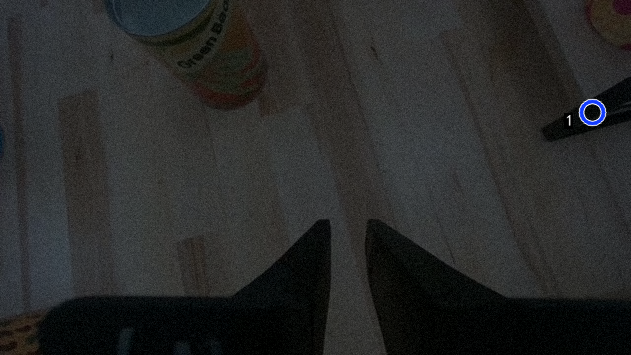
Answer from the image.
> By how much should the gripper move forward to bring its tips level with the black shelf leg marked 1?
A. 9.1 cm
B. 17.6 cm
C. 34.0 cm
A
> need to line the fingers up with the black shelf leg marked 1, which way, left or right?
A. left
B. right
B
